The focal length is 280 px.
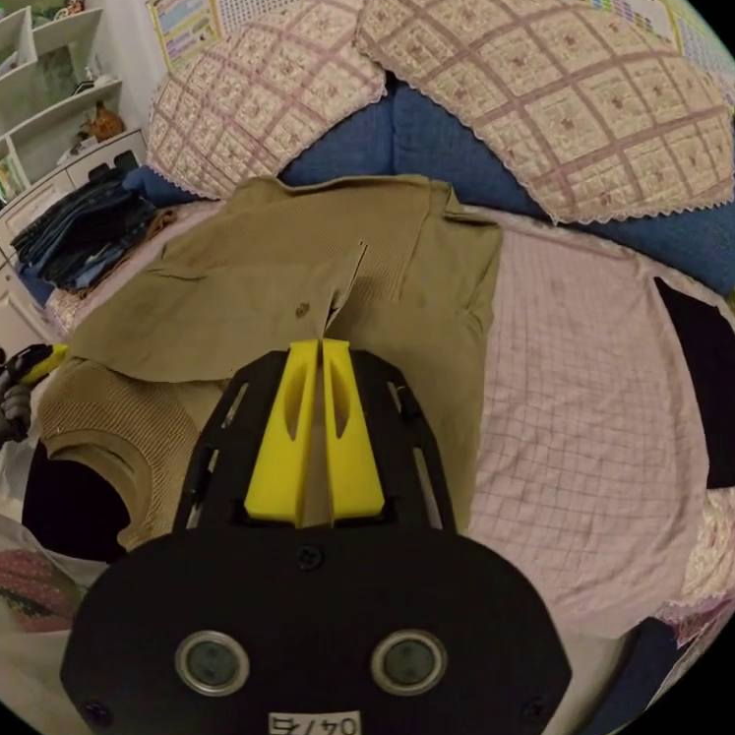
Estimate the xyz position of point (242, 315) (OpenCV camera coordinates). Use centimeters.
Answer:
(-22.6, -9.3, 46.1)

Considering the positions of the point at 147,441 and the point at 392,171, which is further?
the point at 392,171

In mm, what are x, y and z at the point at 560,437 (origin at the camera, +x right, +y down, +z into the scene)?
(270, 99, 332)

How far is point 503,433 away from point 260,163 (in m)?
1.04

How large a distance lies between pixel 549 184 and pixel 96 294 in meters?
1.44

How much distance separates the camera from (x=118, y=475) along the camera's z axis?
29.7cm

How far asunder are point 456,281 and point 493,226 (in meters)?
0.25

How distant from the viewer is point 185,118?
715 millimetres

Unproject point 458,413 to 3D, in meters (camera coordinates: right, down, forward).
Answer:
(0.117, 0.060, 0.349)

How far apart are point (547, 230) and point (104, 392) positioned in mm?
1086

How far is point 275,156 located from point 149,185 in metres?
0.84

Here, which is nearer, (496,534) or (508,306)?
(496,534)

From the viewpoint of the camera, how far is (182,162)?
0.82 meters

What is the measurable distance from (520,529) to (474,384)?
0.651 feet

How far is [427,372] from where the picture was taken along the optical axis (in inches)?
15.29

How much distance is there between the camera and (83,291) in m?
0.65

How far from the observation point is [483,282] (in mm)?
493

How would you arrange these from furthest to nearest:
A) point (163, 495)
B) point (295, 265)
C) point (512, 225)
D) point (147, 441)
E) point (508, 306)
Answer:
point (512, 225) > point (295, 265) > point (508, 306) > point (147, 441) > point (163, 495)

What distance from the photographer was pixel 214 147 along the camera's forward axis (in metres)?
0.75

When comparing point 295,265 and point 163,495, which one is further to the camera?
point 295,265

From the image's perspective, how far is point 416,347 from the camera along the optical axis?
0.41m

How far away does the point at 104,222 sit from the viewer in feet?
2.06

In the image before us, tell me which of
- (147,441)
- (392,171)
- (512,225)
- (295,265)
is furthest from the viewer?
(392,171)
